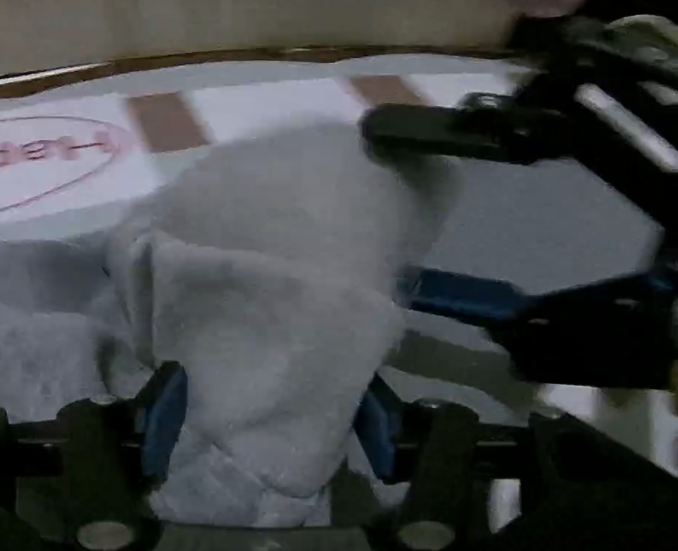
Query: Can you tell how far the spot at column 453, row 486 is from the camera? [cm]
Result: 7.6 cm
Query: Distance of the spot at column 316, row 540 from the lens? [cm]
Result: 6.3 cm
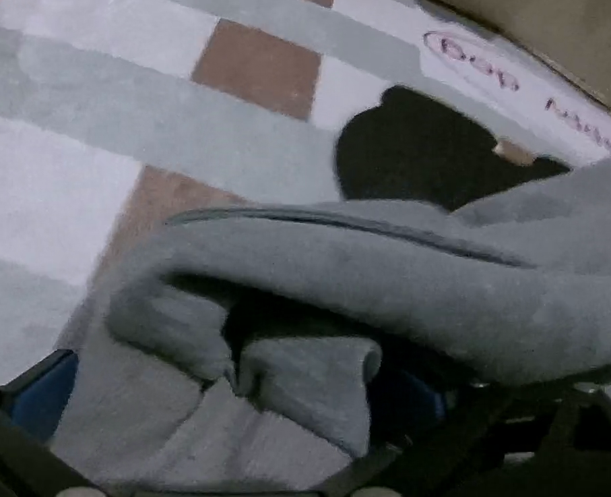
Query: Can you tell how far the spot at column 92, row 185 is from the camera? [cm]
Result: 19.7 cm
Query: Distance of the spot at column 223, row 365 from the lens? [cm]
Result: 14.2 cm
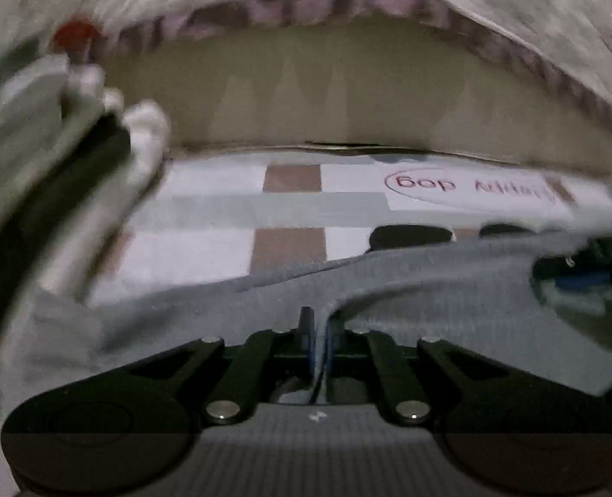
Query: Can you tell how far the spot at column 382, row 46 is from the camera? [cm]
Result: 35.7 cm
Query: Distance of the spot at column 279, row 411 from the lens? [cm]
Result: 6.1 cm
